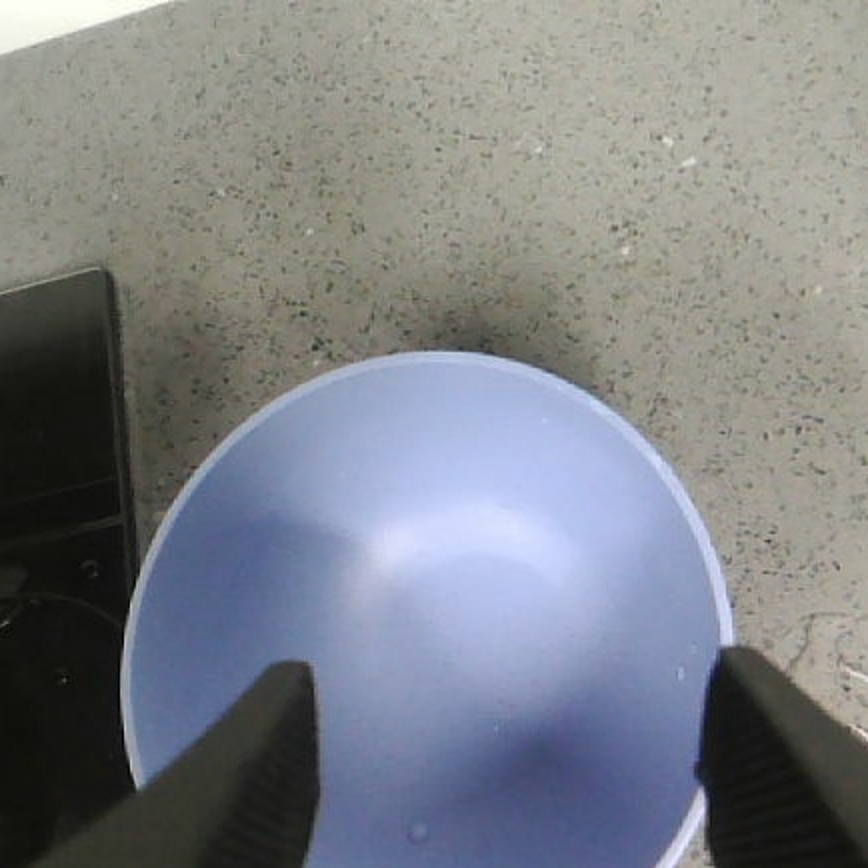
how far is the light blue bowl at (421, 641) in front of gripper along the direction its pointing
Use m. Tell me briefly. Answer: About 0.167 metres, forward only.
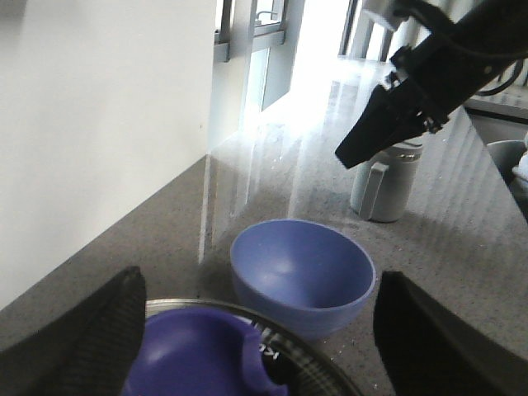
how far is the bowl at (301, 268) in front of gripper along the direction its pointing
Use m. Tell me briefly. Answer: About 0.305 metres, forward only.
